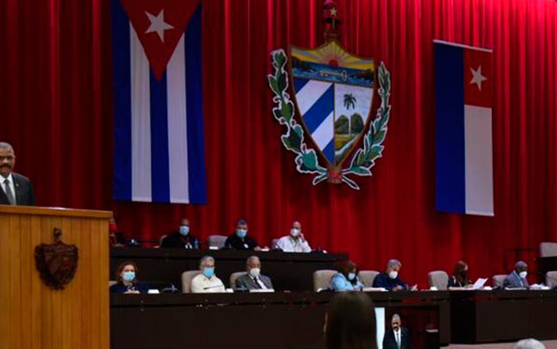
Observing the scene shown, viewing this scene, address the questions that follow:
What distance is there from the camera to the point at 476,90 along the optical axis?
17.2 meters

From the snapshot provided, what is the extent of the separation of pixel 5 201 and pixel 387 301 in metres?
6.85

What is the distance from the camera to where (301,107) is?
1523cm

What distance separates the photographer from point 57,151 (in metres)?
12.5

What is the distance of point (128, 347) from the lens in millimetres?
9485

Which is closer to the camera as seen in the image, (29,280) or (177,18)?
(29,280)

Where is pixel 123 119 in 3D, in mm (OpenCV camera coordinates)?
(-1860, -657, 12991)

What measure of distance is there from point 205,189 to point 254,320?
345 centimetres

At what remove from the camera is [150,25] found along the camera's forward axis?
1327cm

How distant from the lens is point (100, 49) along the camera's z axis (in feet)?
42.8

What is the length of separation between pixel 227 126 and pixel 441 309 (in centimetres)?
380

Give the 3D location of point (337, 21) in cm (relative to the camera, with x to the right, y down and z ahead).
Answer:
(85, -220, 1552)

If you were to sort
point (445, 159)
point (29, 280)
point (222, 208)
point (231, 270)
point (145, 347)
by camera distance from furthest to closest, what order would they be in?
point (445, 159), point (222, 208), point (231, 270), point (145, 347), point (29, 280)

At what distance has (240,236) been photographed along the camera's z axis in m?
12.8

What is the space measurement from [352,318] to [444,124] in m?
14.2

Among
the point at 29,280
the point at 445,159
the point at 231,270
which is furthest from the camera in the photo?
the point at 445,159

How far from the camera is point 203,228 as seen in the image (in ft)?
46.0

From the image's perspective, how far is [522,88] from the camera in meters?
18.3

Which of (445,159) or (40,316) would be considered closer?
(40,316)

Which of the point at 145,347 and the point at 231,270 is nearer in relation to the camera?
the point at 145,347

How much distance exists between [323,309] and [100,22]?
14.7 ft

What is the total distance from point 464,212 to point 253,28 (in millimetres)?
4687

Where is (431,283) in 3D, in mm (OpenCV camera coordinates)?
(2014, 1434, 14267)
